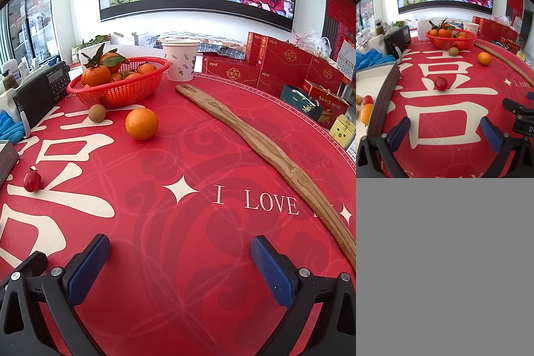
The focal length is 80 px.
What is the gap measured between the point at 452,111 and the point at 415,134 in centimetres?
6.5

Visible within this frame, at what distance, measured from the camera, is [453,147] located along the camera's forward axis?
0.291 ft

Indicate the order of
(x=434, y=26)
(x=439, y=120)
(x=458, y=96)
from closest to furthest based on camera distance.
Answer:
(x=439, y=120) → (x=458, y=96) → (x=434, y=26)

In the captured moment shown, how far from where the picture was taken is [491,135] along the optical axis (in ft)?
0.236

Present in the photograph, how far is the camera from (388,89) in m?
0.123

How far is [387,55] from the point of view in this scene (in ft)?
0.662

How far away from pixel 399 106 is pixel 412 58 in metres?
0.149

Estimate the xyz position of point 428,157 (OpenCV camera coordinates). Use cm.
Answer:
(-2.1, 8.7, 8.0)

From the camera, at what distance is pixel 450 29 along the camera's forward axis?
0.222 meters

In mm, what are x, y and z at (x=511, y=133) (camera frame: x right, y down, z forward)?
(112, 73, 91)

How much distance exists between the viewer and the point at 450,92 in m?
0.145

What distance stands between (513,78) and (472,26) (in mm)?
251

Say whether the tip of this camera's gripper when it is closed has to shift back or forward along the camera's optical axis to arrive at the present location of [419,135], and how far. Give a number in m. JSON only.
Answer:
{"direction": "back", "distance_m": 0.030}

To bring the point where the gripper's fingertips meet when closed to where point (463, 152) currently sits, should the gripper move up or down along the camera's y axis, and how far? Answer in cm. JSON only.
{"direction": "down", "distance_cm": 3.9}

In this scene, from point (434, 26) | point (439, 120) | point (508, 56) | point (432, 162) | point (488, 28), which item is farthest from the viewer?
point (488, 28)

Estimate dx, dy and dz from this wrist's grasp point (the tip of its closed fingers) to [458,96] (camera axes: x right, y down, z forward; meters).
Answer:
(0.023, -0.029, 0.010)

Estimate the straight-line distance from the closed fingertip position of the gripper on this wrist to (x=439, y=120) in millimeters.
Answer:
16

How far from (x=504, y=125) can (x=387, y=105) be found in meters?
0.201

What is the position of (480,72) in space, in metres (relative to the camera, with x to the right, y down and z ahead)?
(0.083, -0.038, 0.179)

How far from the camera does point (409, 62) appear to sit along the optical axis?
20.6 centimetres

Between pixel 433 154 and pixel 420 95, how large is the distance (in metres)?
0.096

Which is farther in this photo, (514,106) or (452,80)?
(452,80)

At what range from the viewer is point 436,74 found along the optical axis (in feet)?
0.565

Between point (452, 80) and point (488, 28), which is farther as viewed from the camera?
point (488, 28)

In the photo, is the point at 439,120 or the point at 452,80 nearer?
the point at 439,120

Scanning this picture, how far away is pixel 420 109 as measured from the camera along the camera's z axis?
124mm

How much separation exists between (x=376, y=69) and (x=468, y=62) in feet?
0.778
